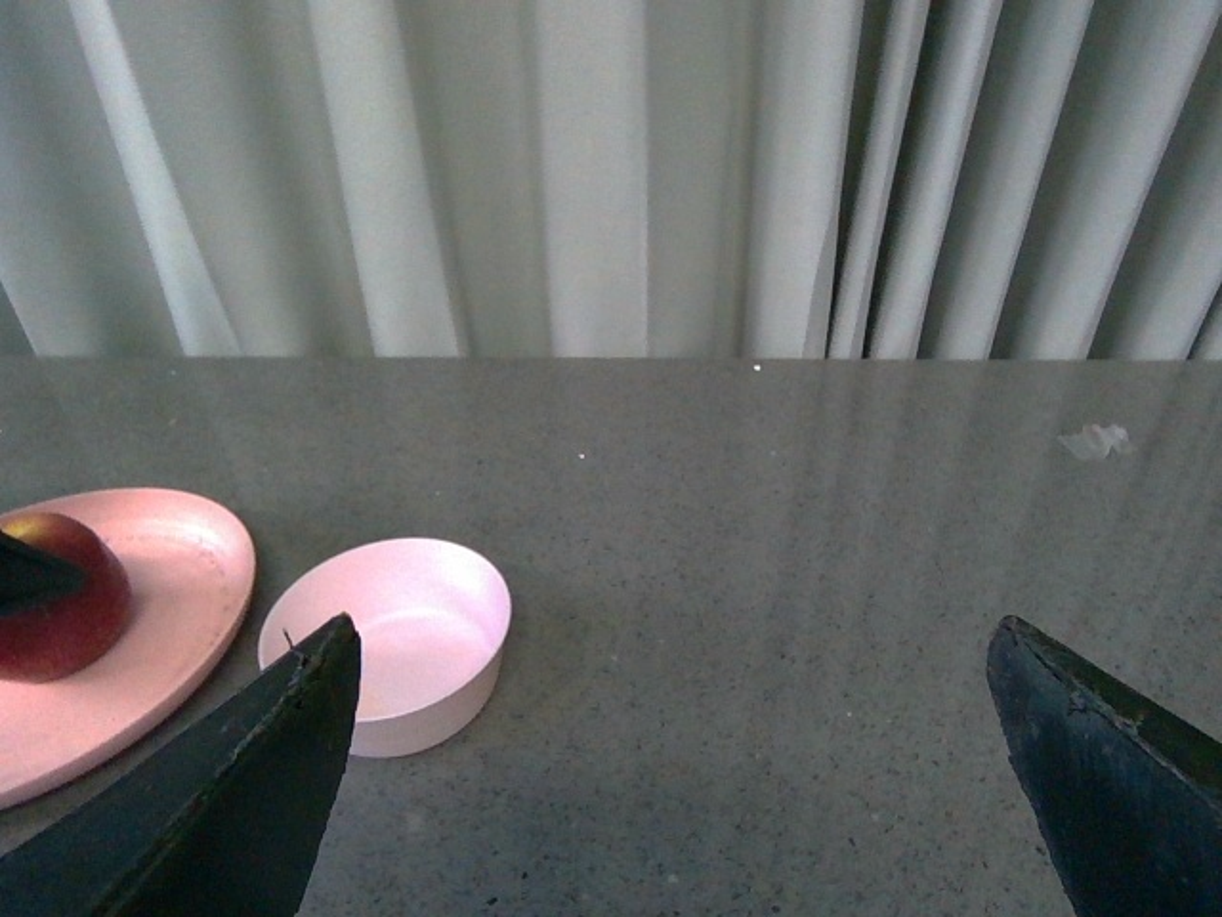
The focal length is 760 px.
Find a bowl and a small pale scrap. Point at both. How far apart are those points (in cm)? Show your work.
Bowl: pixel (426, 602), depth ≈ 43.2 cm
Small pale scrap: pixel (1096, 440), depth ≈ 59.3 cm
Offset across the image ≈ 49.7 cm
Depth offset = 59.3 - 43.2 = 16.1 cm
Distance = √(offset across the image² + depth offset²) = √(49.7² + 16.1²) = 52.2 cm
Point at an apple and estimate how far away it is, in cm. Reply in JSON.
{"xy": [52, 639], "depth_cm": 37.3}
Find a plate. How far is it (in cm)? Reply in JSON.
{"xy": [184, 549], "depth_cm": 48.0}
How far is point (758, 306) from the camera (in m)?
0.692
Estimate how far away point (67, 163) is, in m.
0.660
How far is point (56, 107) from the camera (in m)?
0.634
